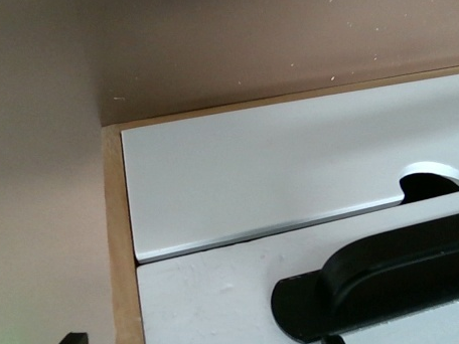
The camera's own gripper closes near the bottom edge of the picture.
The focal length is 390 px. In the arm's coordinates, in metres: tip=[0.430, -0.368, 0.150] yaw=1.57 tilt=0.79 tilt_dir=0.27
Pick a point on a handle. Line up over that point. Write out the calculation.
Handle: at (408, 277)
Where the gripper would land: (205, 342)
Gap right in the picture ≈ 0.089 m
Gap up in the picture ≈ 0.016 m
Picture right, in the arm's axes = (cos(yaw), sin(yaw)) = (cos(1.57), sin(1.57)) = (0.001, 1.000)
Picture up, in the arm's axes = (-sin(yaw), cos(yaw)) = (-1.000, 0.001)
Move = gap right × picture right + gap up × picture up = 0.089 × (0.001, 1.000) + 0.016 × (-1.000, 0.001) = (-0.016, 0.089) m
New position = tip + move = (0.430, -0.368) + (-0.016, 0.089) = (0.414, -0.279) m
Distance to move = √((-0.016)² + 0.089²) = 0.090 m
Lined up to begin with (within 0.02 m)? 0.090 ≥ 0.02, so no
